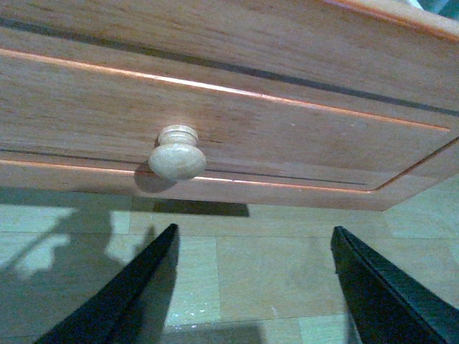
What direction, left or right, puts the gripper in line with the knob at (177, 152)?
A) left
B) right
A
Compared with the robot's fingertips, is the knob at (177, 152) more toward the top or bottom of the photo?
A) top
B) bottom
A
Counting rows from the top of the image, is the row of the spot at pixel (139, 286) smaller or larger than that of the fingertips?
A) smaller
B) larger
B
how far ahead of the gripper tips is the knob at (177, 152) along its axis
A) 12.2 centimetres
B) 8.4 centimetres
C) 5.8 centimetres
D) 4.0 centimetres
D
